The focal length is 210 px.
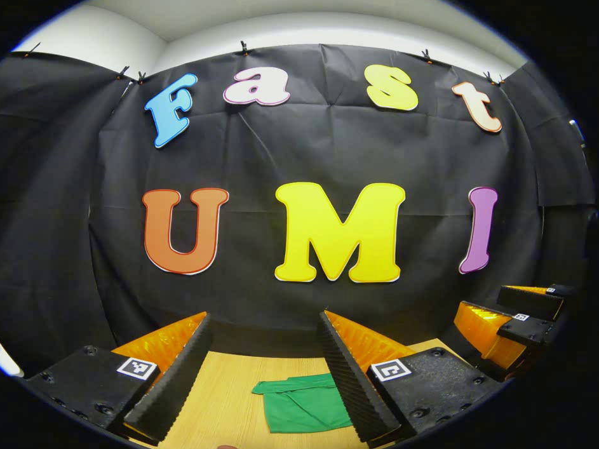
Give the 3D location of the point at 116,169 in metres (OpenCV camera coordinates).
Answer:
(-0.484, -0.176, 0.361)

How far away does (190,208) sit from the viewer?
407mm

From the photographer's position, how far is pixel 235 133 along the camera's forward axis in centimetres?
40.0

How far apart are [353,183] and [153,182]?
0.472 meters

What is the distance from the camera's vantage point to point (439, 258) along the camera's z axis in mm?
438

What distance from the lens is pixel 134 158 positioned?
37.9cm

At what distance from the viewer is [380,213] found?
0.434 m

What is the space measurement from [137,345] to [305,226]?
0.370 m

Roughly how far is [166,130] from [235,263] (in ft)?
1.391

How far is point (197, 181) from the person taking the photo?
1.335ft

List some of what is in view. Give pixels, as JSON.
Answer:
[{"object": "green shirt", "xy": [303, 403]}, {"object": "wooden table", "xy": [227, 395]}]

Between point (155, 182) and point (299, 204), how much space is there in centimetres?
35.3

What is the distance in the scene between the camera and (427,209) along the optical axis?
0.456 m

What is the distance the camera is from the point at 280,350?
41.8 cm

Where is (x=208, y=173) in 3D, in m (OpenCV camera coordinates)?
(-0.200, -0.131, 0.409)
